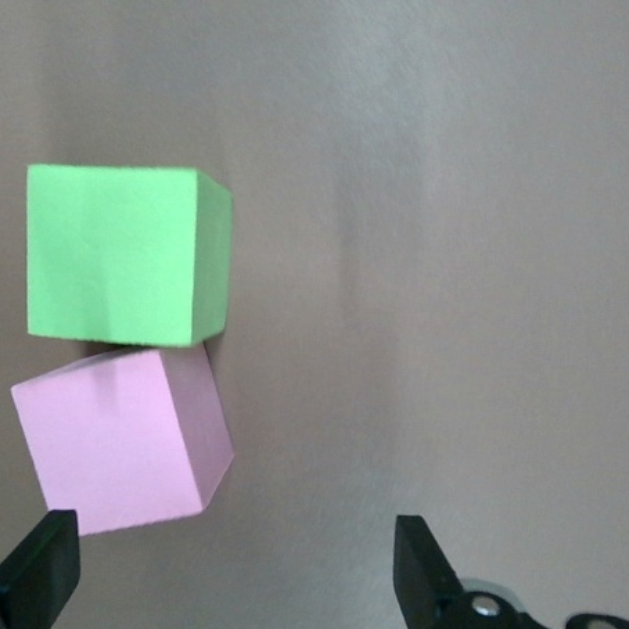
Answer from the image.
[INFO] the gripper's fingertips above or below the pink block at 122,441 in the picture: below
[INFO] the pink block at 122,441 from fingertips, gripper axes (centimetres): 4.5 to the left, then 2.1 up, then 3.5 forward
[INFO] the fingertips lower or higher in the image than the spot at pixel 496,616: higher
